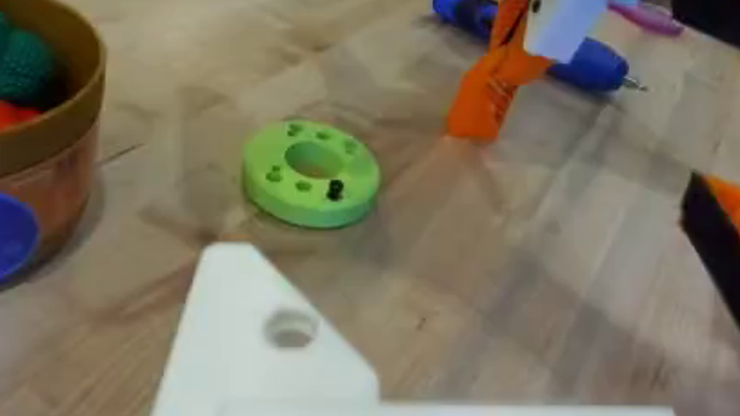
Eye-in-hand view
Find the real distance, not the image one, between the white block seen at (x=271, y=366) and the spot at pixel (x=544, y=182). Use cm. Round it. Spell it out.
Forty-four centimetres.
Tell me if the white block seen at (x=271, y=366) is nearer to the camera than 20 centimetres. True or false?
True.
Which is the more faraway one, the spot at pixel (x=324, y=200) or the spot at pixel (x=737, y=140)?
The spot at pixel (x=737, y=140).
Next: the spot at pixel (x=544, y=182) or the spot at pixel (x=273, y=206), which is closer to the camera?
The spot at pixel (x=273, y=206).
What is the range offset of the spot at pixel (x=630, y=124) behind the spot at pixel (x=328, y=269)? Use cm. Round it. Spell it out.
Twenty-three centimetres.
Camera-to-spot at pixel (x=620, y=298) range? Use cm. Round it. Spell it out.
Forty-three centimetres.
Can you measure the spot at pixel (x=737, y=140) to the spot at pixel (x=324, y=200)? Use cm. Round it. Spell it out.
Forty-seven centimetres.
